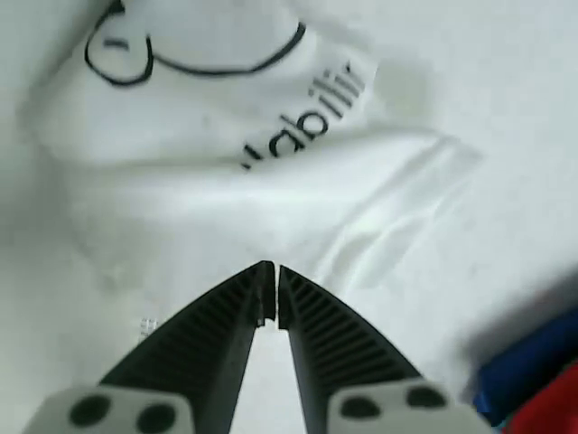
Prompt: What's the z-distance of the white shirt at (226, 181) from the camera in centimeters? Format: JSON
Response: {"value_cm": 19.4}

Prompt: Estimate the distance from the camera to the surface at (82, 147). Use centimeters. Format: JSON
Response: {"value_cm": 19.0}

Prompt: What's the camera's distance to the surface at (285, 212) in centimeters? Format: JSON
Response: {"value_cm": 20.6}

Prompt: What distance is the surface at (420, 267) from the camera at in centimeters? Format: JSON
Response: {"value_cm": 22.0}

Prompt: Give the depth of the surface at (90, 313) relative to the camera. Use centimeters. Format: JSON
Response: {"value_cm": 21.4}

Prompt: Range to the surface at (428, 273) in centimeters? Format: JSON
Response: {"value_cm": 22.1}

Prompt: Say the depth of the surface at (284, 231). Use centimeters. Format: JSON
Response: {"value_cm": 21.0}

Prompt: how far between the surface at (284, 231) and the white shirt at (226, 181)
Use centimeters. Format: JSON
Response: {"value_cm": 4.0}

